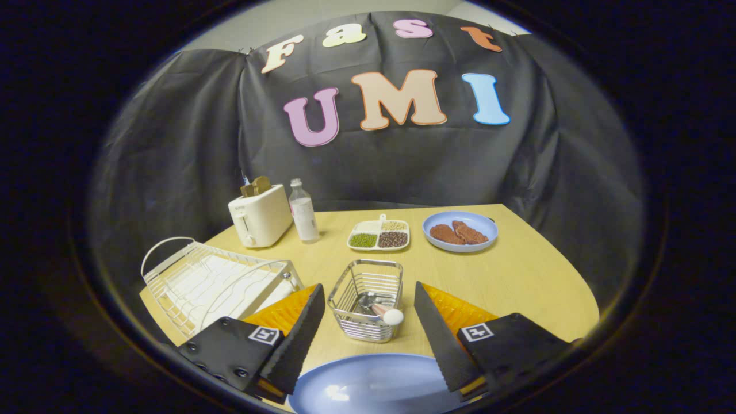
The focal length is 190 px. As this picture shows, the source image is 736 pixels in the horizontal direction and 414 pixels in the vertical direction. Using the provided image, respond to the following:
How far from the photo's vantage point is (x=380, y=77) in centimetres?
62.0

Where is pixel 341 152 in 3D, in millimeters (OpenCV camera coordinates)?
(-132, -323, 804)

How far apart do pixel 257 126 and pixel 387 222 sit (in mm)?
971

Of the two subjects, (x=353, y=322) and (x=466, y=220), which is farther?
(x=466, y=220)

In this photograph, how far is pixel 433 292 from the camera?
12.4cm

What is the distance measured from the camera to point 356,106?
702 millimetres

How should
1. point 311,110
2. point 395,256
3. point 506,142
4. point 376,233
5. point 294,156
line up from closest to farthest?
point 395,256 → point 376,233 → point 506,142 → point 311,110 → point 294,156

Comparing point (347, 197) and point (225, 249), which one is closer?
point (225, 249)

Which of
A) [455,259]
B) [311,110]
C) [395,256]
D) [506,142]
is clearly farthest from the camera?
[311,110]

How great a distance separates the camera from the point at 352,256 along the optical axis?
440mm

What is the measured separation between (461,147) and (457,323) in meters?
0.775

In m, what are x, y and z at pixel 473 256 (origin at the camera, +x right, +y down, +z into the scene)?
(0.227, 0.106, 0.365)

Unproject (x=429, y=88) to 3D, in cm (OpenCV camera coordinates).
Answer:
(25.2, -62.3, 59.9)

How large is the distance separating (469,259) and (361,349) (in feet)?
0.977

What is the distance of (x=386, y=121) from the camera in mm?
704

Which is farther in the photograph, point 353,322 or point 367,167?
point 367,167

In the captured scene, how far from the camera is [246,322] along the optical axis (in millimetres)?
66

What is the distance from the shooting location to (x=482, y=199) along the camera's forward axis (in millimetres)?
710

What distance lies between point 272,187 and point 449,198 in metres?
0.713

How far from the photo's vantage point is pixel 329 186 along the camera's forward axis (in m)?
0.887

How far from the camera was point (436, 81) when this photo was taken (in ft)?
1.896

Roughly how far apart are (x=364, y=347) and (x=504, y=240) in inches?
16.62

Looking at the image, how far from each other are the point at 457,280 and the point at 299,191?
0.452 metres
